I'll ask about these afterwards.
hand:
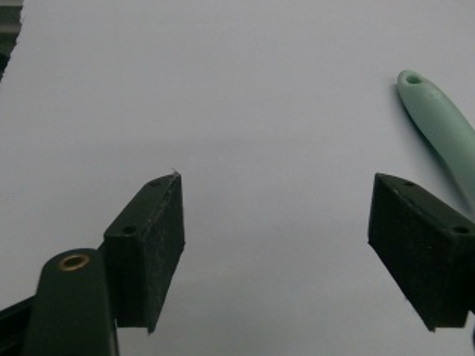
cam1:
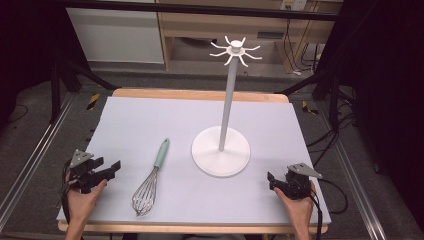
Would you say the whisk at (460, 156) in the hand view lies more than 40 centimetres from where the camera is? no
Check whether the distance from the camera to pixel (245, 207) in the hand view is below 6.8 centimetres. no
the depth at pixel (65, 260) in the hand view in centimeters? 6.6 centimetres
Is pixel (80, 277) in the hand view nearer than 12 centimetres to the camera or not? yes
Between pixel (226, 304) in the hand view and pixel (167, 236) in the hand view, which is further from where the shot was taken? pixel (226, 304) in the hand view
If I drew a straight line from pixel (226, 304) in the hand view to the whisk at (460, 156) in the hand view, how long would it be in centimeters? 15.3 centimetres
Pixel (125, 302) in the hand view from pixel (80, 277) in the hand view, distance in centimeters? 1.4 centimetres
